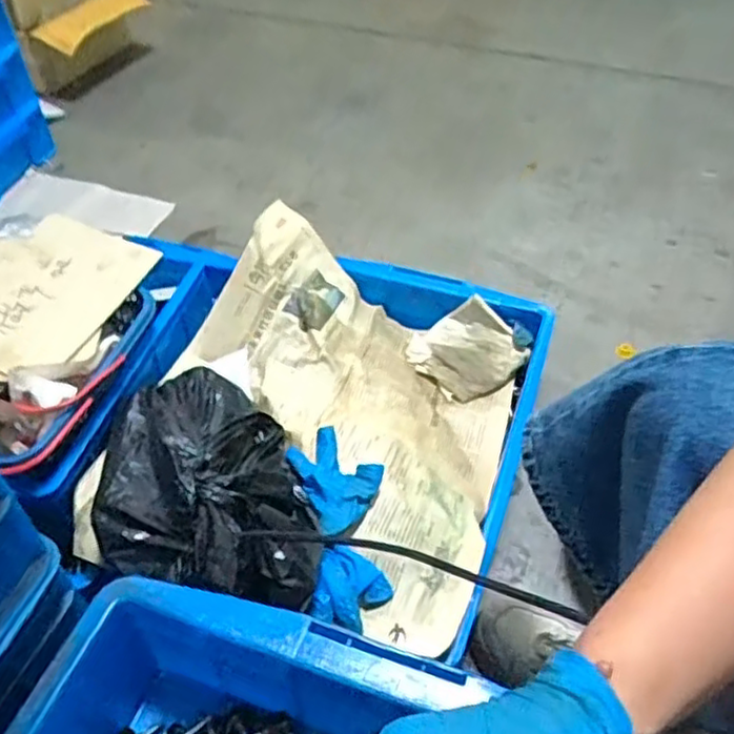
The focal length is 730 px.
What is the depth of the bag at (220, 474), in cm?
64.8
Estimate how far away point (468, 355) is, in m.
0.932
